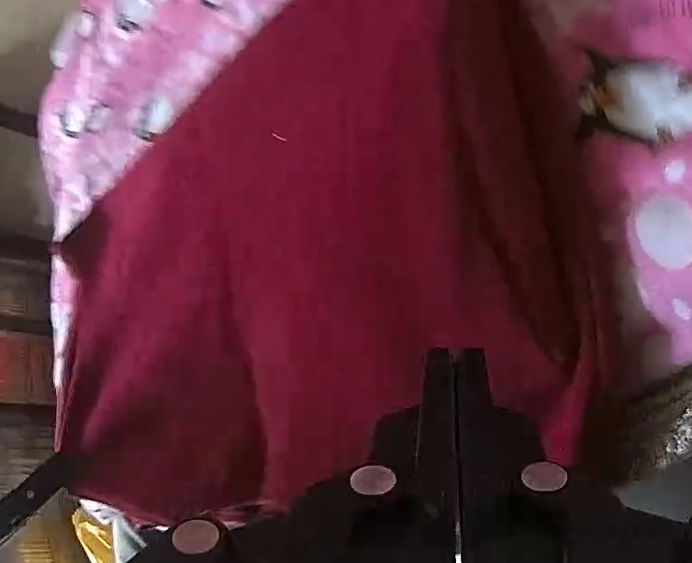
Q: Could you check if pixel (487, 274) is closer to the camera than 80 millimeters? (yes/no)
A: no
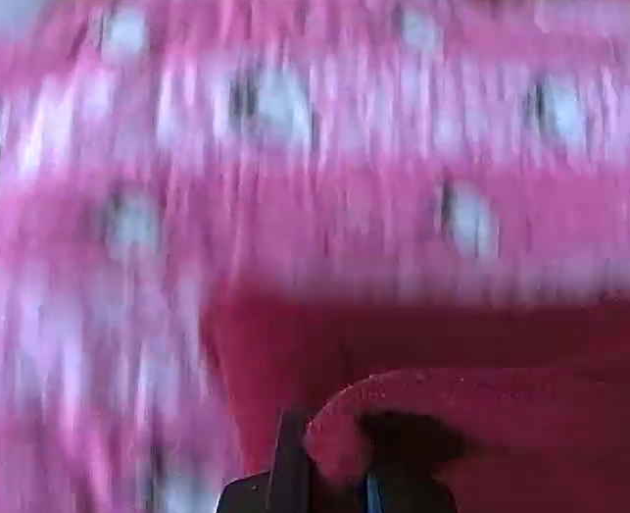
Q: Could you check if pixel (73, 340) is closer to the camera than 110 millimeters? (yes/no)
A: no
